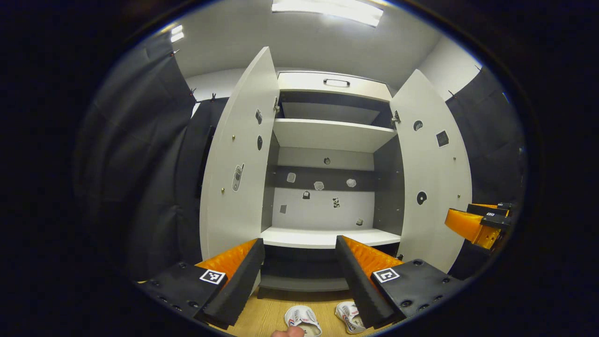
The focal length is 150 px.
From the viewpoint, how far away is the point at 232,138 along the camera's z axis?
0.218 m

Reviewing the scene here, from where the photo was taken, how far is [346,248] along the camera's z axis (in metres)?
0.119

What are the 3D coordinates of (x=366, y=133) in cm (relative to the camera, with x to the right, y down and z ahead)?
(25.8, -16.9, 51.3)

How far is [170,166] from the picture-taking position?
0.672m

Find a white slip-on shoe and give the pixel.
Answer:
(303, 318)

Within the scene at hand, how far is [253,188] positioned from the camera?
33.1 centimetres

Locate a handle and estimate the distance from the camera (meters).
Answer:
(337, 80), 0.507 meters

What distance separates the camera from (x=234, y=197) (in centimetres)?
23.8

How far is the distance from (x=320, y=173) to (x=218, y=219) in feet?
1.798

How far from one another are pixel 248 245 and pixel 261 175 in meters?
0.275

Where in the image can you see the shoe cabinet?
(327, 187)

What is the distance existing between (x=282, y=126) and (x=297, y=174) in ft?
0.876

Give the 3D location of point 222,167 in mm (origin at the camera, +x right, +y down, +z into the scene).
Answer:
(-110, -7, 196)

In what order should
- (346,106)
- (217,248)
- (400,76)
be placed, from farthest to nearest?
1. (400,76)
2. (346,106)
3. (217,248)

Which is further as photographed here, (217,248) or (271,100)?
(271,100)

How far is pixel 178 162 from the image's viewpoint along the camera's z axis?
28.52 inches

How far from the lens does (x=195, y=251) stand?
675 millimetres

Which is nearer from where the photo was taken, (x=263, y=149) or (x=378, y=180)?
(x=263, y=149)

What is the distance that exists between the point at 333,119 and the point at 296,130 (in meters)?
0.266

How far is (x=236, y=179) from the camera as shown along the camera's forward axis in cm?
24.2

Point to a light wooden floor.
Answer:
[271, 313]
